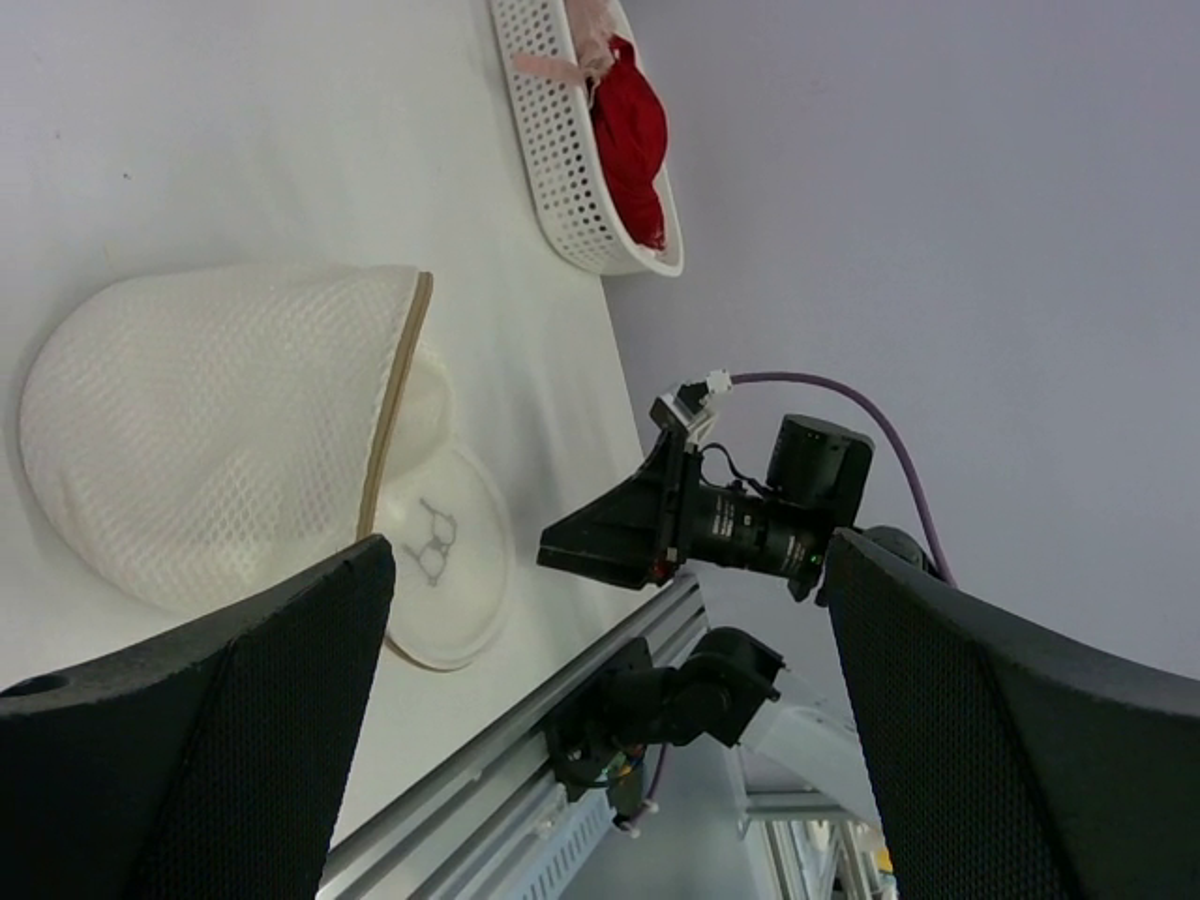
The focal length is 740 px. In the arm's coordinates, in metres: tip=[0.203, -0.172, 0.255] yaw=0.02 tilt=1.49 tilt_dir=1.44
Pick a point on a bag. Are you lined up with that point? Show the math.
Bag: pixel (207, 441)
Where the gripper would land, going straight down: left of the image
Offset right in the image: about 0.025 m
Offset up in the image: about 0.094 m
Image right, in the arm's axes = (cos(yaw), sin(yaw)) = (cos(0.02), sin(0.02)) = (1.000, 0.020)
Image up, in the arm's axes = (-sin(yaw), cos(yaw)) = (-0.020, 1.000)
Move = offset right * image right + offset up * image up = 0.025 * (1.000, 0.020) + 0.094 * (-0.020, 1.000) = (0.023, 0.095) m
Target = tip + move = (0.203, -0.172) + (0.023, 0.095) = (0.226, -0.077) m
Distance to move = sqrt(0.023^2 + 0.095^2) = 0.098 m
Lined up (within 0.02 m)? 0.098 >= 0.02, so no
